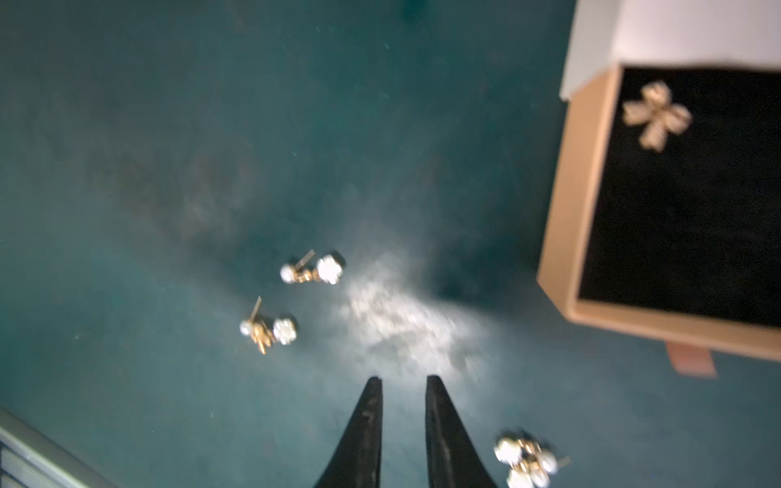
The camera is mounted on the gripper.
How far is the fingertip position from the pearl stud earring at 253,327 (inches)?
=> 4.0 inches
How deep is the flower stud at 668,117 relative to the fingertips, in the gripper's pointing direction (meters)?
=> 0.030 meters
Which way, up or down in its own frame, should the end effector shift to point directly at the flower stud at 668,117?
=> up
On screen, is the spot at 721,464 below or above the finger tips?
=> below
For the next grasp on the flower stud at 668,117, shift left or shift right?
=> right
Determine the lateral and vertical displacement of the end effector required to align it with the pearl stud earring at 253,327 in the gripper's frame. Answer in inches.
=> left: 3.2 inches; down: 0.8 inches
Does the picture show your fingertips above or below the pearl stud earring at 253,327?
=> below
